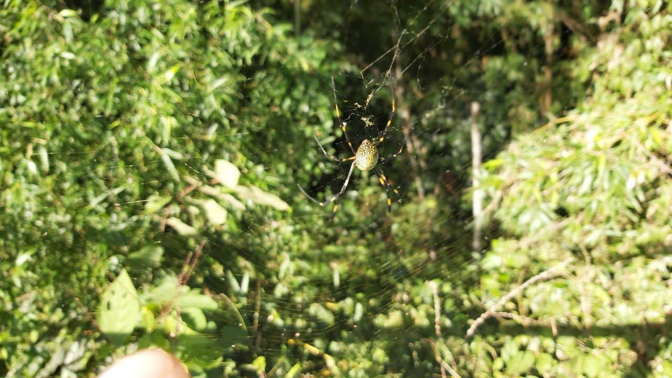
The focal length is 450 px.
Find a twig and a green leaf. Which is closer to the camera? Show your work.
Twig: at (513, 294), depth: about 95.6 cm
Green leaf: at (119, 308), depth: about 48.6 cm
Depths: 48.6 < 95.6
Answer: green leaf
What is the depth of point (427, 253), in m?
1.202
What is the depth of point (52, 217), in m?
0.683
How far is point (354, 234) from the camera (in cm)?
111.3
